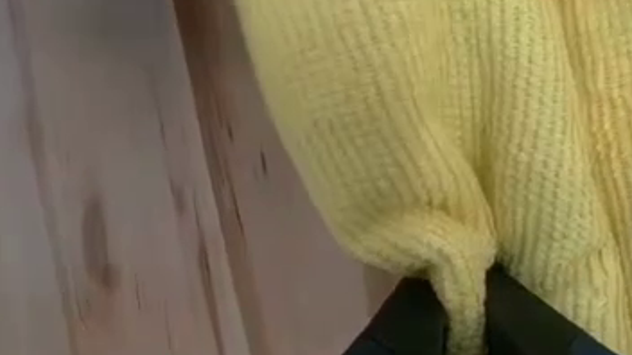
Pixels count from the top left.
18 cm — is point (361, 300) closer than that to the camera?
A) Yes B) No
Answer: A
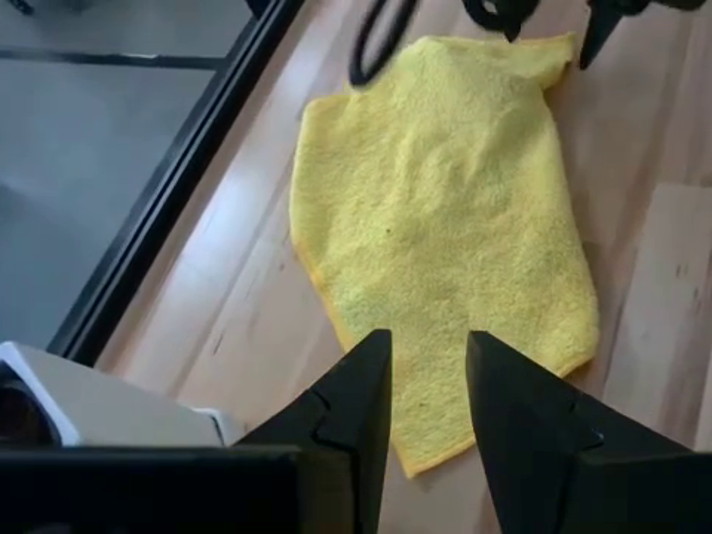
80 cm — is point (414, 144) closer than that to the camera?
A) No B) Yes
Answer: B
